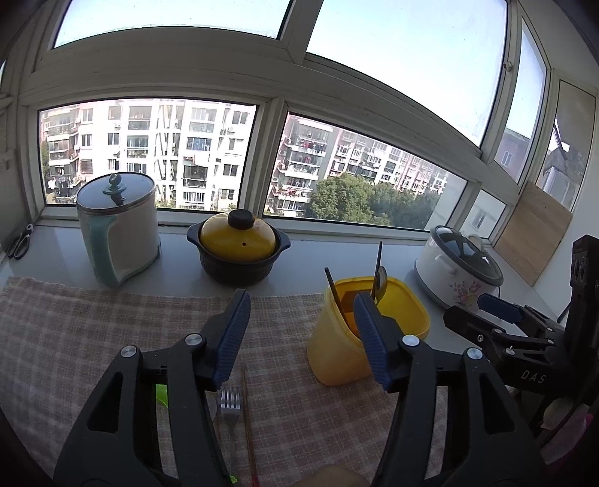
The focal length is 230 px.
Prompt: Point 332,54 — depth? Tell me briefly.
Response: Close to 0.425 meters.

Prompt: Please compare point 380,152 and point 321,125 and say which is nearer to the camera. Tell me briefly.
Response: Point 321,125 is nearer the lens.

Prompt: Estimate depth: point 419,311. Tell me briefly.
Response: The camera is 0.288 meters from point 419,311.

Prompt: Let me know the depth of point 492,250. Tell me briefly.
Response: Point 492,250 sits about 1.147 meters away.

